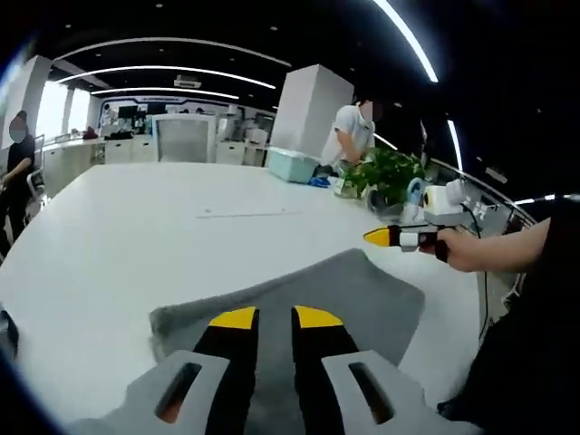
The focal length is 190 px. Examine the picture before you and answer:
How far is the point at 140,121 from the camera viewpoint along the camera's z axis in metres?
3.528

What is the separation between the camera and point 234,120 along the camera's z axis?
3146 millimetres

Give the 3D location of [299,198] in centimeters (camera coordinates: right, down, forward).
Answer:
(5.9, -7.6, 65.5)

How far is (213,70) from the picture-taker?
3454 mm

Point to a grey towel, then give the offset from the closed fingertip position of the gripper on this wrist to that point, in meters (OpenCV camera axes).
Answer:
(353,304), offset (0.100, 0.063, 0.108)

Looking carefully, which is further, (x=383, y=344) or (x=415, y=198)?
(x=415, y=198)

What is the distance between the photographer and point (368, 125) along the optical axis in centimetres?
142.6

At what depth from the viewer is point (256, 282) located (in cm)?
24.8

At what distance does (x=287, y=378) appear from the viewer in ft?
0.410

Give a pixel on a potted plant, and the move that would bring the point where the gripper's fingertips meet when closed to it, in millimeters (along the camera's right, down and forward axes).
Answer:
(385, 172), offset (429, -250, 570)

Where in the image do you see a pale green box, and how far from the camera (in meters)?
(293,165), 0.829 meters

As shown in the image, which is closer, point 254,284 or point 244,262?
point 254,284

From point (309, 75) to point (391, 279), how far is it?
3832mm

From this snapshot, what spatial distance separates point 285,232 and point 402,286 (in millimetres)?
264

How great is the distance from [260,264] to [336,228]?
0.881 feet

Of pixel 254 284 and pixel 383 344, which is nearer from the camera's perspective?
pixel 383 344

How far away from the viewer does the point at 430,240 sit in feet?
0.778

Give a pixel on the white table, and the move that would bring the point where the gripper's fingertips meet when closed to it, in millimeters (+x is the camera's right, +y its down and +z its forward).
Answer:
[136,236], offset (-243, -25, 132)

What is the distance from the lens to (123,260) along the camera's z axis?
0.199 m

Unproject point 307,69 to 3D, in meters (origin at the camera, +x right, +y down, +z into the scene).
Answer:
(0.499, -2.964, 2.875)

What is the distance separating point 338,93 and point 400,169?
333.4 cm
